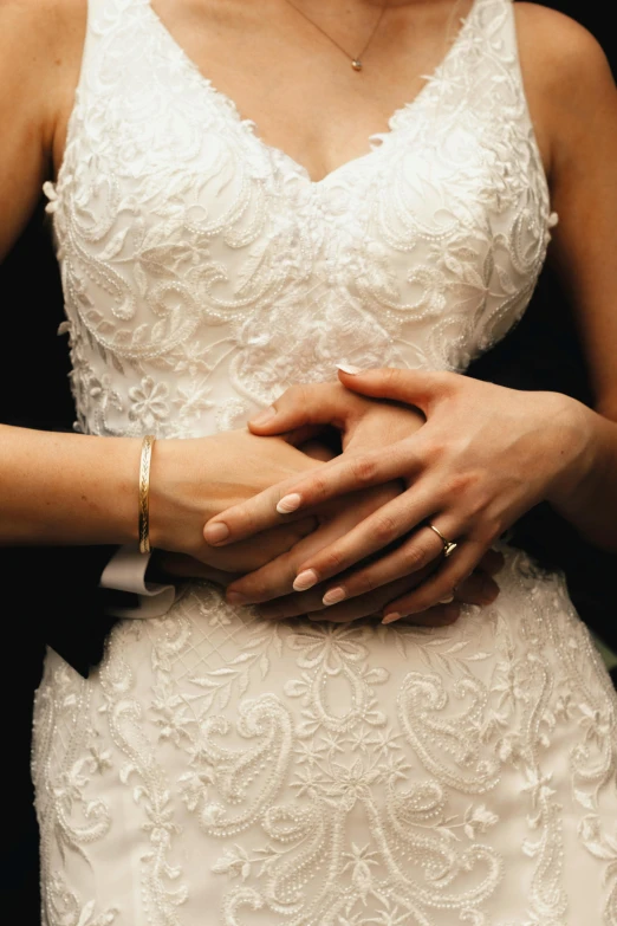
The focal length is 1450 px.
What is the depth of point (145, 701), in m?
0.746
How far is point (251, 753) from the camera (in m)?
0.724
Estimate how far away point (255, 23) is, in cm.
84.5
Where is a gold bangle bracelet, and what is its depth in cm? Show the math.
Pixel: (145, 493)
Edges: (143, 552), (147, 434)
Size in pixels = sqrt((147 - 143)^2 + (552 - 434)^2) = 118 px
Actual size ≈ 6.0 cm
Distance from the camera = focal length * actual size / size in pixels = 1450 * 6.0 / 118 = 73.7 cm
